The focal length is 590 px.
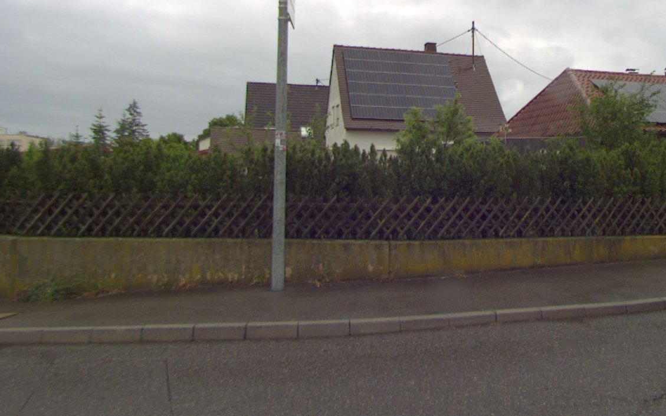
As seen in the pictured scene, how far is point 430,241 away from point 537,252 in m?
1.66

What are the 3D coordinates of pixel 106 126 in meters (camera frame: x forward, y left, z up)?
(40.93, 15.05, 5.30)

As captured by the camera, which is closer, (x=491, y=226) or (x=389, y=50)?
(x=491, y=226)

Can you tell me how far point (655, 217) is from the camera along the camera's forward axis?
8768 mm

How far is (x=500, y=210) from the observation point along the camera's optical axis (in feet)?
26.7

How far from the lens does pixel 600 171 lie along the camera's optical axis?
8.39 m

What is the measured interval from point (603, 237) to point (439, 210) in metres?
2.65

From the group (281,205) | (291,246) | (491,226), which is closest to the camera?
(281,205)

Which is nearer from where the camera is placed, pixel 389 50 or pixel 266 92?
pixel 389 50

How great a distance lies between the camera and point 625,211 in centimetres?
878

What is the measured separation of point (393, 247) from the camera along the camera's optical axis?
7.80 meters

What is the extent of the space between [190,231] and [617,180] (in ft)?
21.2

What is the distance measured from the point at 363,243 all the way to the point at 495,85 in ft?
91.4

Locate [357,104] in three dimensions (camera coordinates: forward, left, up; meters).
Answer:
(30.67, -1.32, 5.28)

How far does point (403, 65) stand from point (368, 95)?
343cm

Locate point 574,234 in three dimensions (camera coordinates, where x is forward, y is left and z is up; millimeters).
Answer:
(8578, -3652, -394)

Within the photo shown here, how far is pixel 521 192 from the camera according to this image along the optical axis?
339 inches

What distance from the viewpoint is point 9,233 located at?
8651 mm

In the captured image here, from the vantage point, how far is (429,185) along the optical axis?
800cm

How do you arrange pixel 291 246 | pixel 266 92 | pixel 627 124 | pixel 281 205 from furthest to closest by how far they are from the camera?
1. pixel 266 92
2. pixel 627 124
3. pixel 291 246
4. pixel 281 205

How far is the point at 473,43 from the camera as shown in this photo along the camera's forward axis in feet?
111

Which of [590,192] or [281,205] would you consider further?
[590,192]

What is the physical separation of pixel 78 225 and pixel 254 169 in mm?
2497
